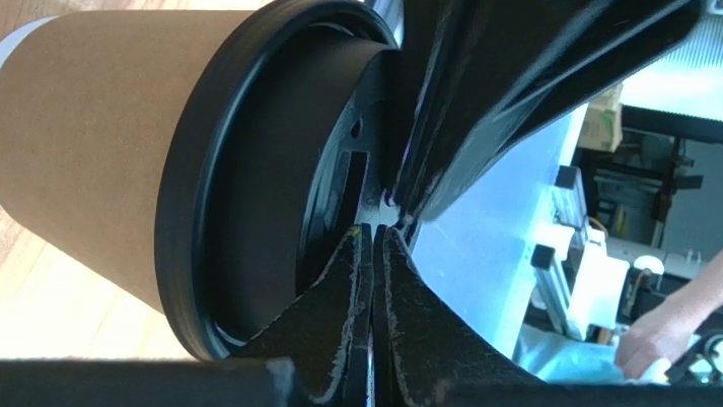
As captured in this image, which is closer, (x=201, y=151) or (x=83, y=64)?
(x=201, y=151)

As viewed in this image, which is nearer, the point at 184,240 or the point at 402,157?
the point at 184,240

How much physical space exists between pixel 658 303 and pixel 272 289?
1.015 m

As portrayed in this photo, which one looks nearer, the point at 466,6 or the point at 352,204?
the point at 466,6

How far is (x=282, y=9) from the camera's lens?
0.131m

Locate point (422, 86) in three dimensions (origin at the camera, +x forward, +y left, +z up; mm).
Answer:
(130, -12, 23)

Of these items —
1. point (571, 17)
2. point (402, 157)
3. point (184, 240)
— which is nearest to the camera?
point (571, 17)

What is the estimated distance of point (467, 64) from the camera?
117 mm

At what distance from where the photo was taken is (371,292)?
10.5 centimetres

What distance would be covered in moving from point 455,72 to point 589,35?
0.026 meters

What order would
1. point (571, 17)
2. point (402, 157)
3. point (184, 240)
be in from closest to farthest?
point (571, 17) < point (184, 240) < point (402, 157)

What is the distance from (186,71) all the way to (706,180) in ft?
15.439

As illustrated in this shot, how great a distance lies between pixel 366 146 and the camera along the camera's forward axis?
0.138 meters

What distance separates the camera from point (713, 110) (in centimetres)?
411.6

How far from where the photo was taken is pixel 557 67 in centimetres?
12.1

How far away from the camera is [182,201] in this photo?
11.9 centimetres

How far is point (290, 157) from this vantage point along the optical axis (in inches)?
4.72

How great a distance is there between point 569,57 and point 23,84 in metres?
0.123

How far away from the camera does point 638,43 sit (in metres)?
0.139

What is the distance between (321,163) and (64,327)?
0.139m

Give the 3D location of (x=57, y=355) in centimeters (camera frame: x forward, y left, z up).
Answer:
(21.7, 9.8, -4.9)

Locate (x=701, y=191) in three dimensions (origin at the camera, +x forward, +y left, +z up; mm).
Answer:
(4250, -2226, 81)
